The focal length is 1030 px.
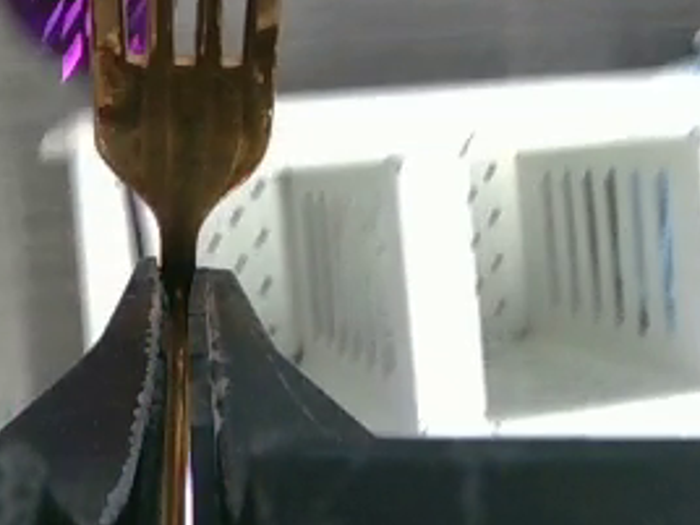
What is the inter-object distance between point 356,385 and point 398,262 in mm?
59

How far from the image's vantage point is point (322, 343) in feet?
1.174

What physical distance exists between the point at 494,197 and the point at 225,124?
269 millimetres

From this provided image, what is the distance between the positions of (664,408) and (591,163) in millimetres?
86

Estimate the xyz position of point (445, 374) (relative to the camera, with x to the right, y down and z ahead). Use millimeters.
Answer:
(24, 29, 281)

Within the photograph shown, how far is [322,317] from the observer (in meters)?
0.354

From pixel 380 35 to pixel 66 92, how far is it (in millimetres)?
126

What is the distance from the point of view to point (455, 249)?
0.920ft

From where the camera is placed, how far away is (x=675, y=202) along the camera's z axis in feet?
1.040

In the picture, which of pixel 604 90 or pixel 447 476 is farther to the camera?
pixel 604 90

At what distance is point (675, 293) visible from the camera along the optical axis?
323mm

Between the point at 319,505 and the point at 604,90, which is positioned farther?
the point at 604,90

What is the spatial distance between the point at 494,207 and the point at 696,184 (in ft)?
0.325

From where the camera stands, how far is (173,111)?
0.440ft

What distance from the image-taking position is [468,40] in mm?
420

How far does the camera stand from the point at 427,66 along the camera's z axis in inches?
16.31

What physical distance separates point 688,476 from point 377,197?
0.249 metres

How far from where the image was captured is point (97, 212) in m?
0.246

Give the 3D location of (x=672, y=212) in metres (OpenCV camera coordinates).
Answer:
(0.094, -0.015, 0.317)

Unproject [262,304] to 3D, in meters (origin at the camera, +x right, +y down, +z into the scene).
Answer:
(-0.033, 0.015, 0.380)
